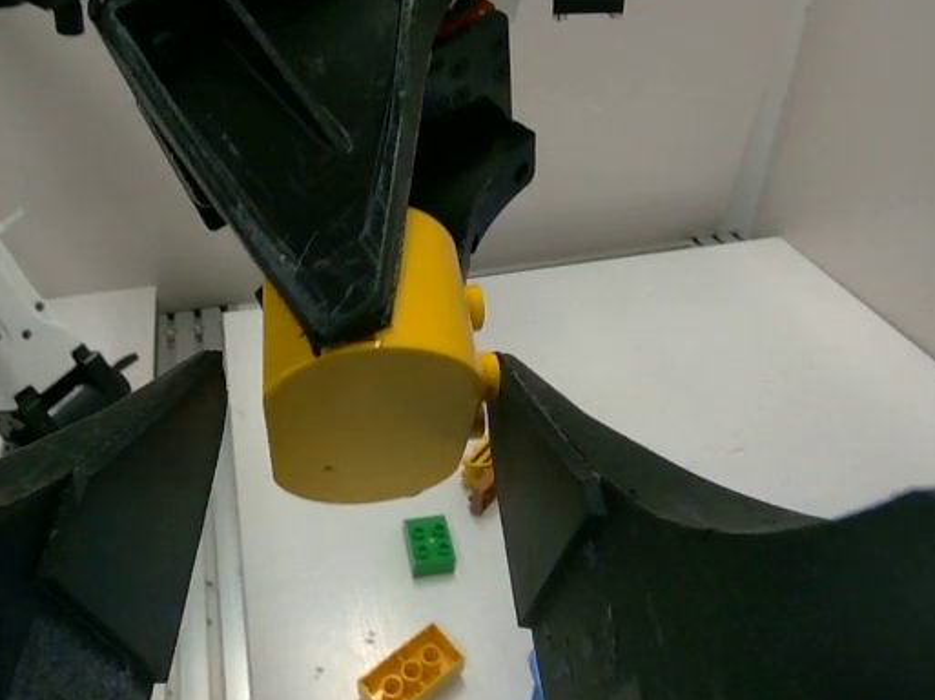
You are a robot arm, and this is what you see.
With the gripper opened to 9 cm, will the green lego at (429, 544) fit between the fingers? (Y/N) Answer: Y
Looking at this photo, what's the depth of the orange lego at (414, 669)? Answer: 45.5 cm
